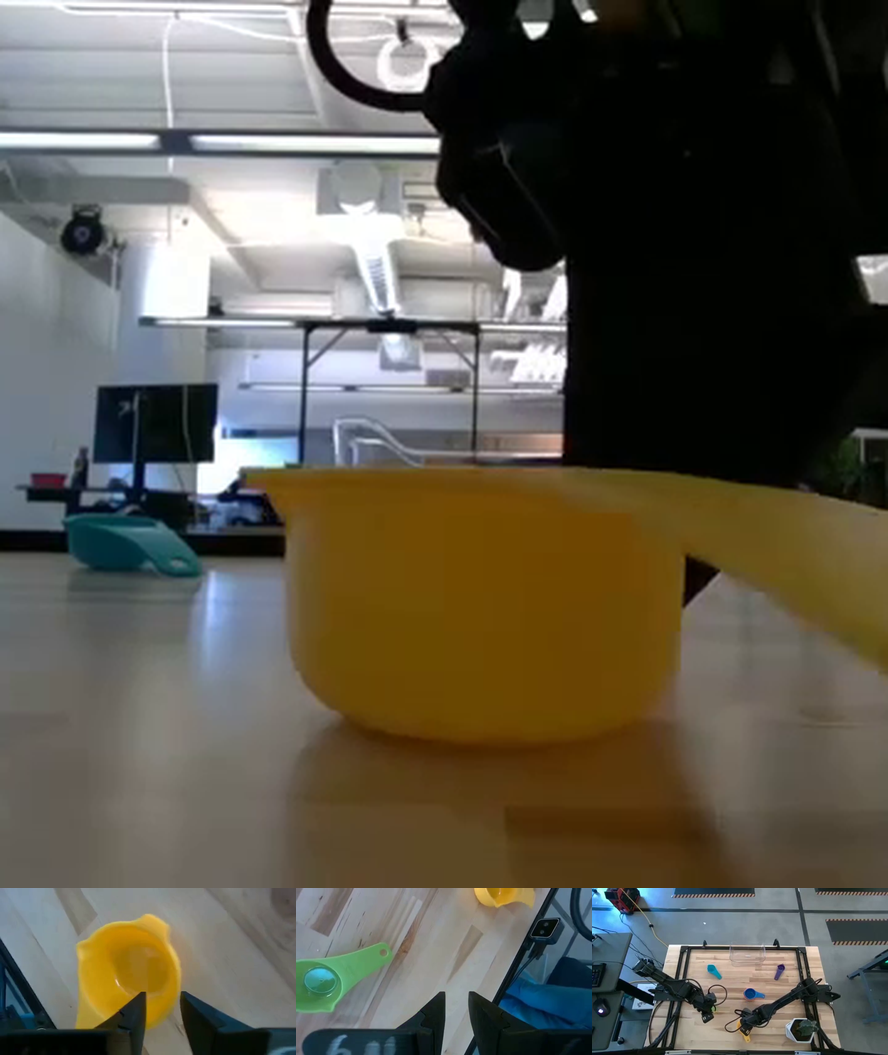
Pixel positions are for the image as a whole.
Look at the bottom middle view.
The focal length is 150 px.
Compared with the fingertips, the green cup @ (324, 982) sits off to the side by 17.8 centimeters left.
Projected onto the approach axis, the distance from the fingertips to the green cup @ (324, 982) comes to 9.1 centimeters.
